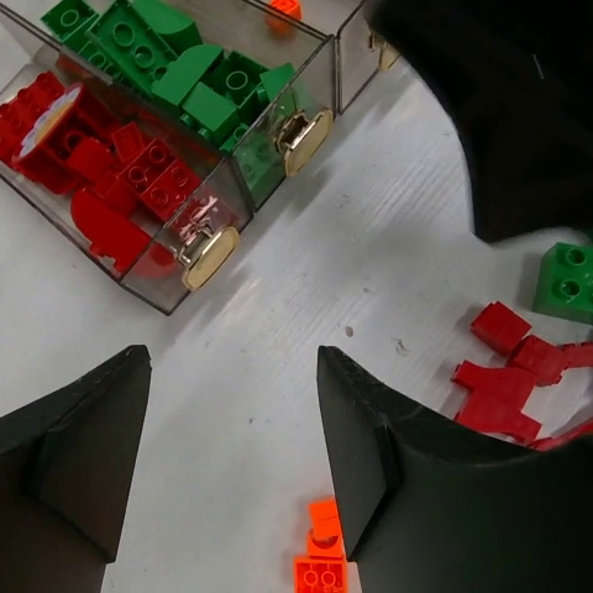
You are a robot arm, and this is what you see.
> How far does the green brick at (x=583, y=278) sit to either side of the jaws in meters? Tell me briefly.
Probably 0.163 m right.
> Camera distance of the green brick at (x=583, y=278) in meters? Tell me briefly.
0.223 m, roughly.
